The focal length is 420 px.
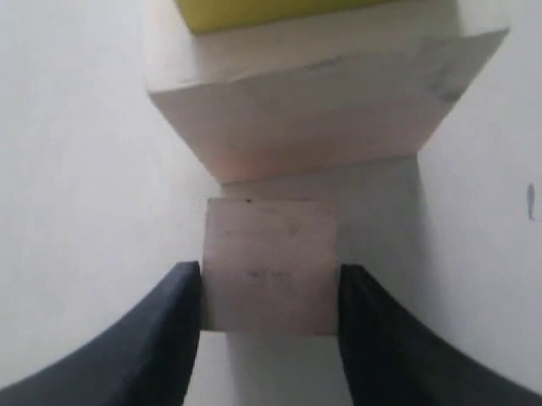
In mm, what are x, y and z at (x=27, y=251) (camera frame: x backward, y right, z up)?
(-169, -97, -27)

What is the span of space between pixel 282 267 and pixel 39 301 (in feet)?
0.349

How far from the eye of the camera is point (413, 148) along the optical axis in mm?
155

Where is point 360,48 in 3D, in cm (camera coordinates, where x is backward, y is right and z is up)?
(-9.1, 2.0, 2.9)

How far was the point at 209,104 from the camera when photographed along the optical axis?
0.101 metres

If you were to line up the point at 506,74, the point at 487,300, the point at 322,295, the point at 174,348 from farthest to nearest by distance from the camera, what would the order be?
the point at 506,74 > the point at 487,300 > the point at 322,295 > the point at 174,348

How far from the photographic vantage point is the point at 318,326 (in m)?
0.083

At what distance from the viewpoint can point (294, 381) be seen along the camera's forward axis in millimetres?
84

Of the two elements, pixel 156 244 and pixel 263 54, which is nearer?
pixel 263 54

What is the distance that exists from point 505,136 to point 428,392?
131 millimetres

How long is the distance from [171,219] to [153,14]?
0.087m

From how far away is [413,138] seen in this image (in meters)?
0.143

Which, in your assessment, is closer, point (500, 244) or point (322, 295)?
point (322, 295)

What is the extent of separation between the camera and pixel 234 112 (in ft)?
0.350

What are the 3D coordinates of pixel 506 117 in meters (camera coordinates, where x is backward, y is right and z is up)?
(-0.164, 0.093, 0.026)

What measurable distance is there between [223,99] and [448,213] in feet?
0.334

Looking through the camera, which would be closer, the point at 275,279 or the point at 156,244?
the point at 275,279

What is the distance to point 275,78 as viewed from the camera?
94 mm

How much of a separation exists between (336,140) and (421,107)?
28mm

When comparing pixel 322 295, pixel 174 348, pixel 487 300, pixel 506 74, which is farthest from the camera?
pixel 506 74

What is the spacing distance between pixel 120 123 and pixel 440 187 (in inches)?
5.26

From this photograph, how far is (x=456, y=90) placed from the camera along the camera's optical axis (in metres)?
0.112

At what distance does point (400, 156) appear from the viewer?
0.531ft
